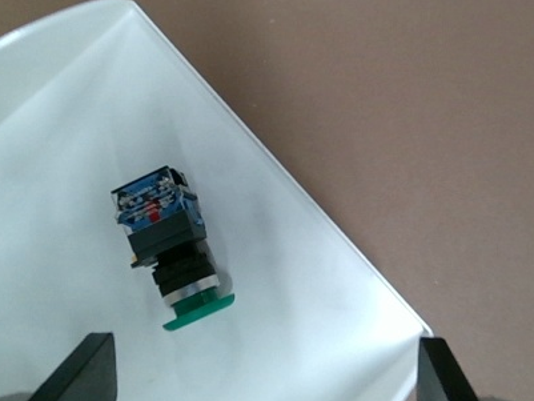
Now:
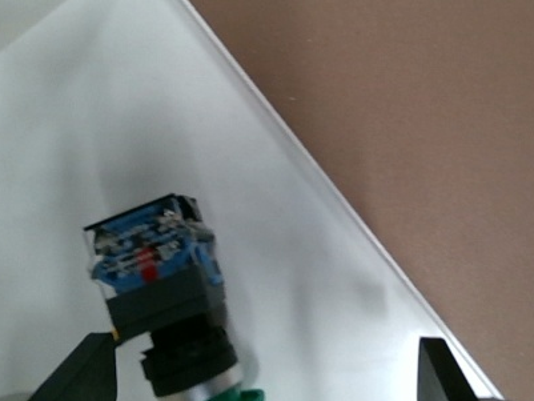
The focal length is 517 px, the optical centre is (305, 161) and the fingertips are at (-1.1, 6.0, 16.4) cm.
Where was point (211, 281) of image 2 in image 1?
[195, 222]
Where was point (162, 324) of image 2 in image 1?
[164, 248]
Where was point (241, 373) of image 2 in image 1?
[217, 281]
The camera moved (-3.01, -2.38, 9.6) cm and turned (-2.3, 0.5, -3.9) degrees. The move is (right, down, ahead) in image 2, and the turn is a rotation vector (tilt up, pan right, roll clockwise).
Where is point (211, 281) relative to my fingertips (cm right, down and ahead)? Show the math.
Match in image 1: (195, 222)
Lens distortion: small
Without the rotation = (195, 222) rotated by (2.3, -0.5, 3.9) degrees = (188, 193)
Parallax in y = 193 − 281 = -88 px
Pixels from centre = 193 − 161 = 32 px
Depth = (focal length × move down − pixels from centre × move ahead) ÷ parallax = (517 × (-2.38) − 32 × 9.6) ÷ (-88) = (-1230.46 − 307.2) ÷ (-88) = -1537.66 ÷ (-88) = 17.5 cm
Right of the camera = (x − centre x) × depth ÷ focal length = (211 − 305) × 17.5 ÷ 517 = -3.2 cm
Down from the camera = (y − centre y) × depth ÷ focal length = (281 − 161) × 17.5 ÷ 517 = 4.1 cm
From the fingertips = (right, down, depth) − fingertips = (-3.2, 4.1, 17.5) − (-1.1, 6.0, 16.4) = (-2.1, -1.9, 1.1) cm
Between the fingers? maybe
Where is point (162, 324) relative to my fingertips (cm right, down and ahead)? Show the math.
Match in image 1: (164, 248)
Lens distortion: small
Without the rotation = (164, 248) rotated by (2.3, -0.5, 3.9) degrees = (155, 217)
Parallax in y = 217 − 324 = -107 px
Pixels from centre = 217 − 161 = 56 px
Depth = (focal length × move down − pixels from centre × move ahead) ÷ parallax = (517 × (-2.38) − 56 × 9.6) ÷ (-107) = (-1230.46 − 537.6) ÷ (-107) = -1768.06 ÷ (-107) = 16.5 cm
Right of the camera = (x − centre x) × depth ÷ focal length = (162 − 305) × 16.5 ÷ 517 = -4.6 cm
Down from the camera = (y − centre y) × depth ÷ focal length = (324 − 161) × 16.5 ÷ 517 = 5.2 cm
From the fingertips = (right, down, depth) − fingertips = (-4.6, 5.2, 16.5) − (-1.1, 6.0, 16.4) = (-3.5, -0.8, 0.1) cm
Between the fingers? maybe
